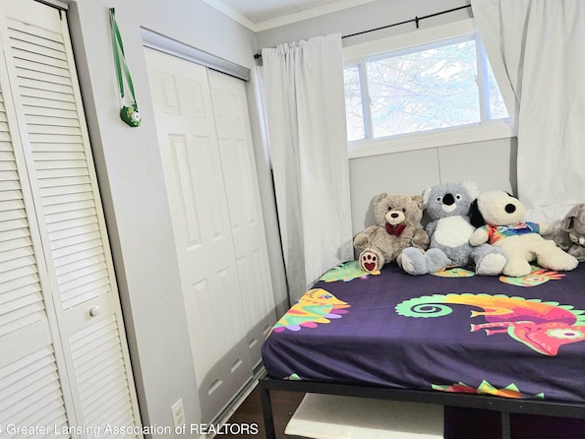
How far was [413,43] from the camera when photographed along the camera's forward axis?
8.17ft

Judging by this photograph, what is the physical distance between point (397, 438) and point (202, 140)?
170 cm

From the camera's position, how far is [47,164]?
4.45 ft

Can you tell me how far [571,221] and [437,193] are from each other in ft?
2.29

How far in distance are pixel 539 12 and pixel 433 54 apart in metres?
0.59

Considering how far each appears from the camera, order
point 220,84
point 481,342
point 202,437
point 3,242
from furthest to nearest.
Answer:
point 220,84, point 202,437, point 481,342, point 3,242

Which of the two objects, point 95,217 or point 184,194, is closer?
point 95,217

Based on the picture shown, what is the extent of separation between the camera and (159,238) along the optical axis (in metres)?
1.77

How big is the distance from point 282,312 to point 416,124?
163 centimetres

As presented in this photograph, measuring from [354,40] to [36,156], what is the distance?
2064mm

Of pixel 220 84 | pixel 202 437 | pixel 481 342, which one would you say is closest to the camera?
pixel 481 342

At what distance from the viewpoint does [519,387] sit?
1.40m

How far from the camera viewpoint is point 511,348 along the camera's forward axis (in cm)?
140

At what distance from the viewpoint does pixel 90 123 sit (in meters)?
1.51

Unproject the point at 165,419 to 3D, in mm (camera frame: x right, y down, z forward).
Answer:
(-558, 879, 1740)

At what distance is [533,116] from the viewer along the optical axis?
2.28 meters

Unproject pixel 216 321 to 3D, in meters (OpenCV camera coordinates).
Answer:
(-0.43, 0.57, 2.22)

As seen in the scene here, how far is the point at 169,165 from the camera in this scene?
6.34ft

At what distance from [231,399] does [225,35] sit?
7.18 feet

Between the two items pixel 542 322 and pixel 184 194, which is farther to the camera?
pixel 184 194

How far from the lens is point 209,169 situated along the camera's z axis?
7.33 ft

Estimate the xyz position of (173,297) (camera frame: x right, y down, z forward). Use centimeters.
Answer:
(-56, 36, 184)

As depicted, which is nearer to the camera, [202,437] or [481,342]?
[481,342]
